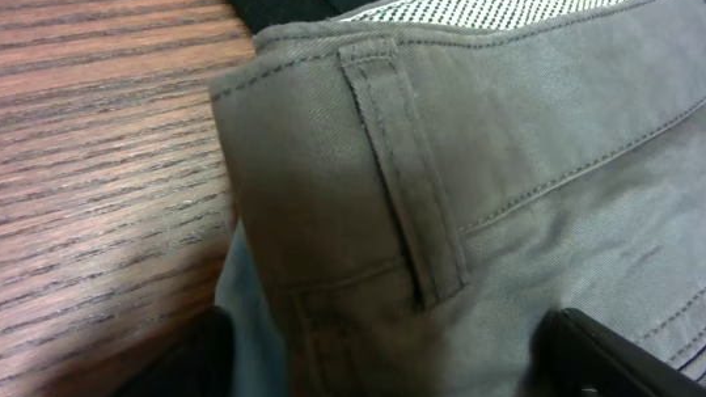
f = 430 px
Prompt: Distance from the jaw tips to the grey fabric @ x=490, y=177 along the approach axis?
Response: 8 mm

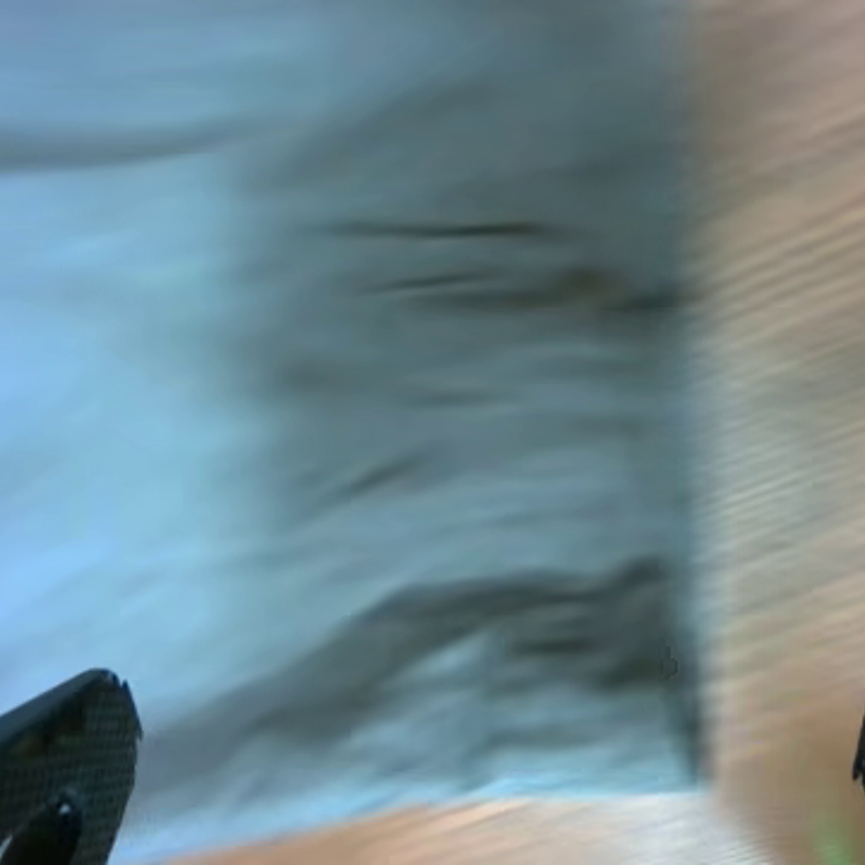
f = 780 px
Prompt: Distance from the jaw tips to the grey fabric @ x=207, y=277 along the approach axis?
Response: 96 mm

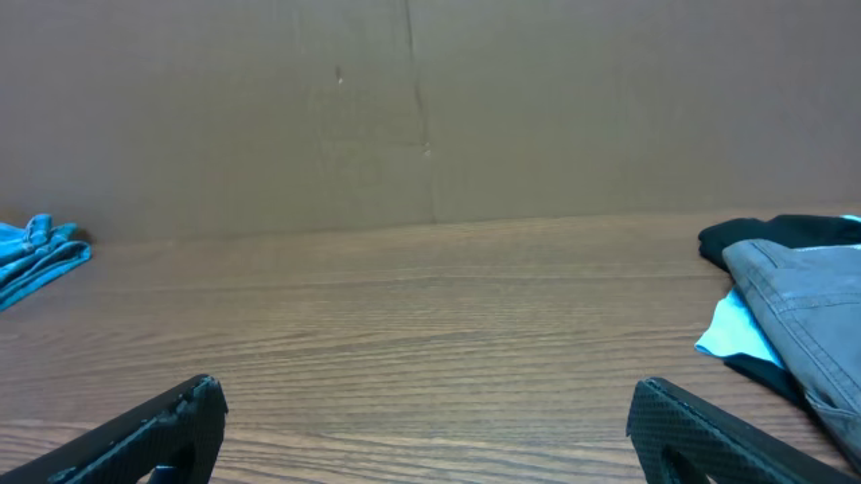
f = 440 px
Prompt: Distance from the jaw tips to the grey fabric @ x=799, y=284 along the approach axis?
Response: 219 mm

